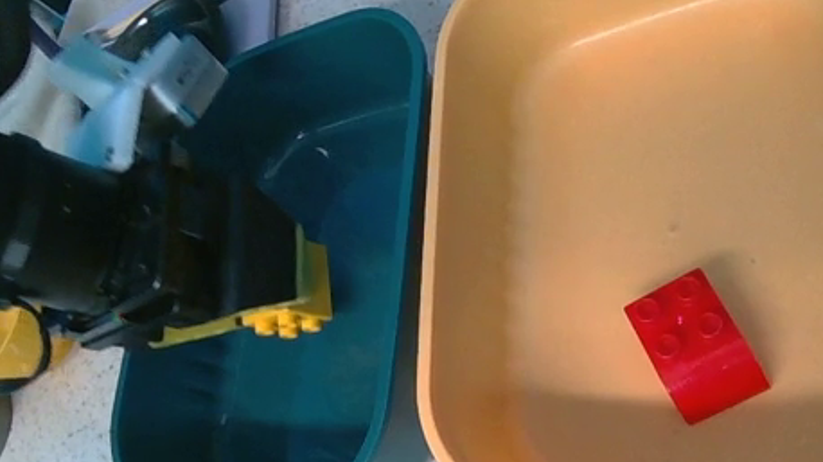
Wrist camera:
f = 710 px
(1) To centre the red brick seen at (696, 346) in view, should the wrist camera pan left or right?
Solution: right
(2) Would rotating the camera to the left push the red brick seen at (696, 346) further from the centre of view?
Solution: yes
